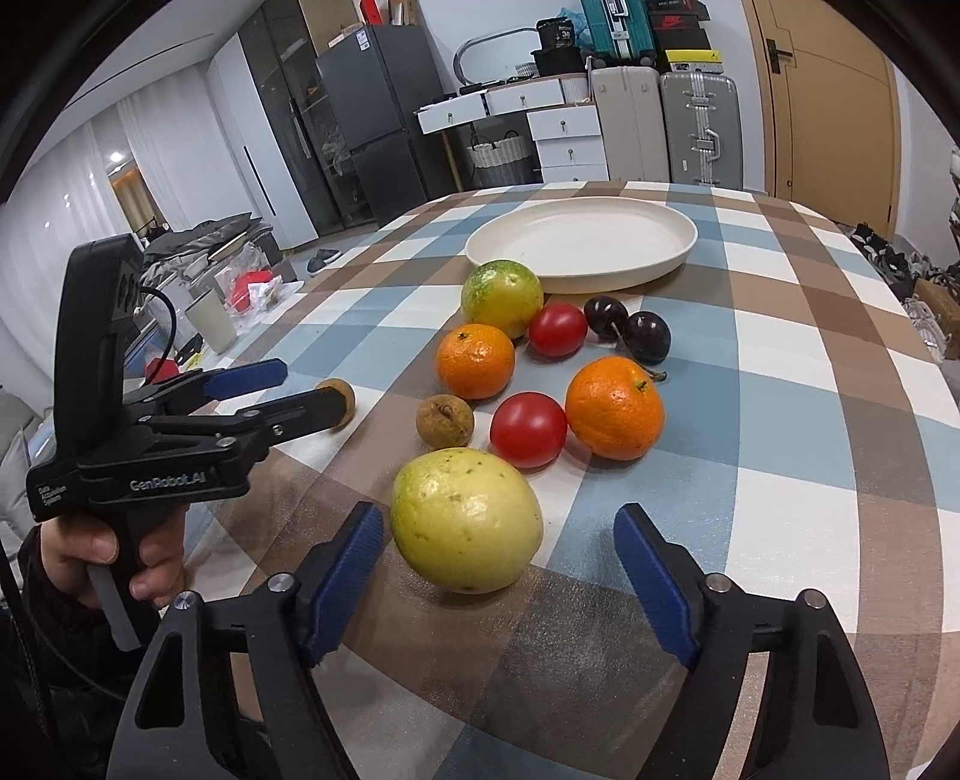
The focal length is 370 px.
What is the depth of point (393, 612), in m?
0.137
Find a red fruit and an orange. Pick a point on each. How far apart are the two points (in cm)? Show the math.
Red fruit: at (528, 429), depth ~ 15.9 cm
Orange: at (615, 407), depth ~ 14.2 cm
Gap across the image ~ 3.5 cm
Depth gap = 15.9 - 14.2 = 1.7 cm
Total distance = sqrt(gap across the image**2 + depth gap**2) = sqrt(3.5**2 + 1.7**2) = 3.9 cm
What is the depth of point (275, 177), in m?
2.518
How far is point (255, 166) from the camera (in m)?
2.441
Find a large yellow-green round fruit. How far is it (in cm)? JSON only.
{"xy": [465, 515], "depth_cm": 11.0}
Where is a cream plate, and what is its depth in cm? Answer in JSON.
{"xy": [581, 245], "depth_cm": 33.0}
